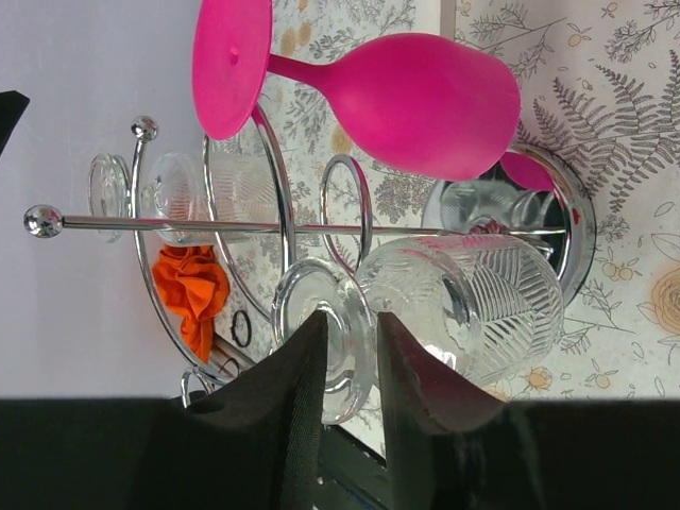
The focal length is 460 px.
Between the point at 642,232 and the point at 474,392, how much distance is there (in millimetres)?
267

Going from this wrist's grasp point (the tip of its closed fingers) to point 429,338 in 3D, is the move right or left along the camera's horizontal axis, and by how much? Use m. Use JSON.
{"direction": "right", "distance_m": 0.029}

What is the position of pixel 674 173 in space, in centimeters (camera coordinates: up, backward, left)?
(4.9, -26.8, -20.2)

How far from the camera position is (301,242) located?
59.8 centimetres

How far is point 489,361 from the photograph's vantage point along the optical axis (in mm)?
189

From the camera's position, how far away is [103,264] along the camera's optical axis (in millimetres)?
788

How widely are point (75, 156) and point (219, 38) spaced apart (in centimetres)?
64.5

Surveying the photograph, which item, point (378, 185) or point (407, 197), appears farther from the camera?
point (378, 185)

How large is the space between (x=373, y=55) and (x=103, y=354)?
76.9 centimetres

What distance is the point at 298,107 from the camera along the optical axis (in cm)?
59.3

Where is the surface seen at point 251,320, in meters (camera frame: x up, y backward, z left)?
(-0.102, -0.720, 0.137)

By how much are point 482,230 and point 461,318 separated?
0.624 feet

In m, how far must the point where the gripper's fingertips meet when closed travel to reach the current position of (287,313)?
0.030

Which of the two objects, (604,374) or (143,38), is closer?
(604,374)

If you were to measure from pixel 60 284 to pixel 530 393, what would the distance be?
72.5 cm

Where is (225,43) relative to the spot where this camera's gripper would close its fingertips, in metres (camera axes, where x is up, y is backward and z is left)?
(0.112, -0.053, 0.054)

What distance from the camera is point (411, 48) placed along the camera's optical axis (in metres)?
0.235

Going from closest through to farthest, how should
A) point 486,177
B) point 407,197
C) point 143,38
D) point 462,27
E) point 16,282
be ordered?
point 486,177 < point 462,27 < point 407,197 < point 16,282 < point 143,38

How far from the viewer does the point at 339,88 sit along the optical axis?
0.763 feet

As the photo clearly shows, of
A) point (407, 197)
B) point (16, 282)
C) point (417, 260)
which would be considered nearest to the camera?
point (417, 260)

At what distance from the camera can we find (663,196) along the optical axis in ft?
0.895

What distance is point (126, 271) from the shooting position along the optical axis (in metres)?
0.811

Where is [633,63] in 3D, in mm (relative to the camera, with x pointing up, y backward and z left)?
(122, -283, -186)

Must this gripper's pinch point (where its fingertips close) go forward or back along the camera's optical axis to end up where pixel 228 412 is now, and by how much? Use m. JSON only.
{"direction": "back", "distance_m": 0.110}

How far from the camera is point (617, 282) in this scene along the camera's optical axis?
296 mm

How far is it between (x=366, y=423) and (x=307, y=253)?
0.712ft

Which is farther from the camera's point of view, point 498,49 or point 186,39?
point 186,39
